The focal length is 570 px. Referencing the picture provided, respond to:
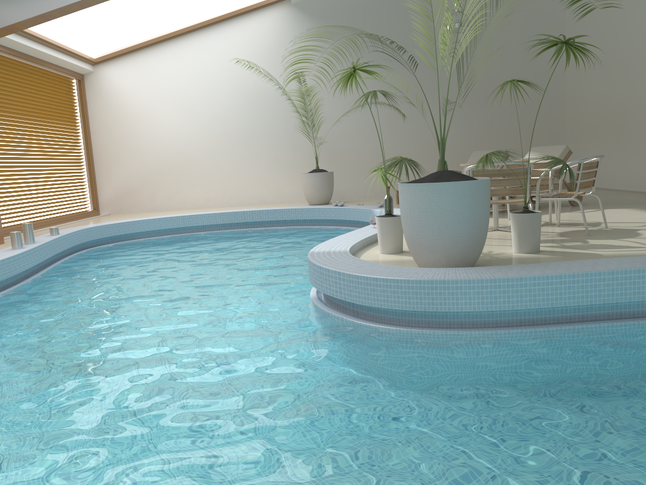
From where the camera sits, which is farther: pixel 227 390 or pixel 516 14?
pixel 516 14

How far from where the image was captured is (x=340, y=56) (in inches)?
474

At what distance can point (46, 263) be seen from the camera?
731 cm

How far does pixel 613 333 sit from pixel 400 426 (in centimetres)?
169

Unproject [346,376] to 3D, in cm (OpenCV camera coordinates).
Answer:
(12, 68, 291)

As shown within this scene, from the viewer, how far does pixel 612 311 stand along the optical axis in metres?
3.57

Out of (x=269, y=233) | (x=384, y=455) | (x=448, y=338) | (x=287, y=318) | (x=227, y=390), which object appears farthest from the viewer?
(x=269, y=233)

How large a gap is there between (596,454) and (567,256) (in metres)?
2.60

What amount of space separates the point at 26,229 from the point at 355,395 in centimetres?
565

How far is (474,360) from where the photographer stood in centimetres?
302

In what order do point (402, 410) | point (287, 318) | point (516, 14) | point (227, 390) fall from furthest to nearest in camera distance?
point (516, 14)
point (287, 318)
point (227, 390)
point (402, 410)

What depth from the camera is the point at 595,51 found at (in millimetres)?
10710

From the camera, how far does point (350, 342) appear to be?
11.3 feet

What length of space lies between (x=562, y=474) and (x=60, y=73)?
38.2 ft

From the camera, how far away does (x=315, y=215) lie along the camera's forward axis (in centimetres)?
982

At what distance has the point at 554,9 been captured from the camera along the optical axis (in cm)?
1189

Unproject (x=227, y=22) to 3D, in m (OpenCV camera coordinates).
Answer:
(-2.00, -4.61, 11.96)

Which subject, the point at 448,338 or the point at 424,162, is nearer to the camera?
the point at 448,338

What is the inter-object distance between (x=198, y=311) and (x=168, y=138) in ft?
28.4

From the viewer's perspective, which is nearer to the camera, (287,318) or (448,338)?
(448,338)

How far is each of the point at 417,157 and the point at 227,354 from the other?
31.6 feet

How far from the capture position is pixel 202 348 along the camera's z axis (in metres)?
3.51

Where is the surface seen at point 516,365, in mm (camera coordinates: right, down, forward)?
(986, 627, 2907)
